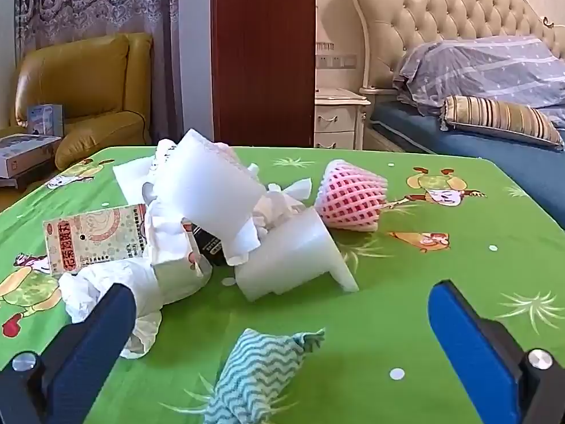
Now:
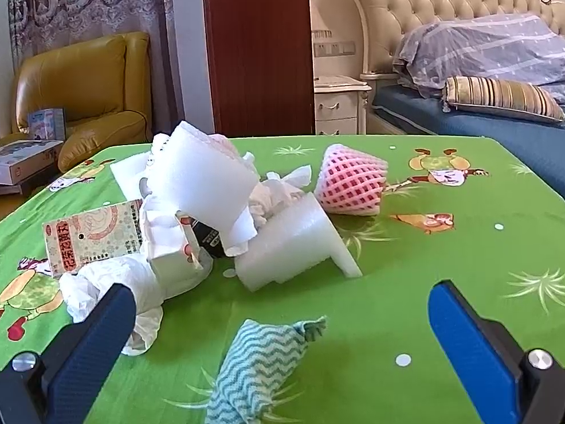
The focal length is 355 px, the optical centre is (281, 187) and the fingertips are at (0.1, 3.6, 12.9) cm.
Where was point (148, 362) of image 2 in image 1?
[144, 365]
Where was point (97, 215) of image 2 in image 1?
[99, 216]
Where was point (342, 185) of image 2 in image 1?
[343, 201]
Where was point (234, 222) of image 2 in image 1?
[237, 232]
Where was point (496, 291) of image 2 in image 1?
[489, 310]
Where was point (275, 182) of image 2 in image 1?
[276, 194]
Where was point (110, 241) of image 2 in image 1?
[111, 244]
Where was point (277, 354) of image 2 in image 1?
[277, 363]
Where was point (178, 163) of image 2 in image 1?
[186, 171]
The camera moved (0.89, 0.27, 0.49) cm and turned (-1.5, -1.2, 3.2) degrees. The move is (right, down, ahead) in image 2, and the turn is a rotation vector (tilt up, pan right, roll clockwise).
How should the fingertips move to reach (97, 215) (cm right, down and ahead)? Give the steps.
In image 1: (99, 216)
Lens distortion: too large to triangulate
Depth by eye ~ 27.8 cm
Right of the camera ~ -16.0 cm
Down from the camera ~ 2.4 cm
Offset = (right, down, depth) - fingertips = (-16.0, 2.4, 27.8) - (0.1, 3.6, 12.9) = (-16.1, -1.2, 14.9) cm
Would closing now pinch that exact spot? no
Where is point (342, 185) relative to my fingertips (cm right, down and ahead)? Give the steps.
In image 1: (343, 201)
Lens distortion: small
With the camera's turn undone = (343, 201) rotated by (1.5, 1.2, -3.2) degrees = (351, 188)
Disparity in x = 351 - 342 = 9 px, too small to triangulate
Depth by eye ~ 34.4 cm
Right of the camera = (x - centre x) * depth / focal length = (342 - 281) * 34.4 / 355 = 5.9 cm
Down from the camera = (y - centre y) * depth / focal length = (185 - 187) * 34.4 / 355 = -0.2 cm
Offset = (right, down, depth) - fingertips = (5.9, -0.2, 34.4) - (0.1, 3.6, 12.9) = (5.8, -3.8, 21.5) cm
Would closing now pinch that exact spot? no
